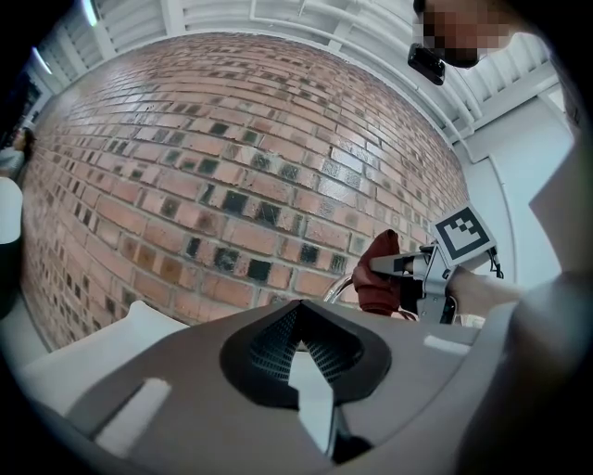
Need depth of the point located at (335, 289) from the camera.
224 millimeters
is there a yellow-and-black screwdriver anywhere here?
no, there isn't one in view
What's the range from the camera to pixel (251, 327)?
67 millimeters
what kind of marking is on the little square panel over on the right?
it has a blocky black-and-white pattern, like a printed tracking marker.
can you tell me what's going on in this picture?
it's a fisheye view from a gripper with black jaws at the bottom, facing a brick wall, while a second gripper on the right holds something soft and reddish-brown near a person whose face is blurred out.
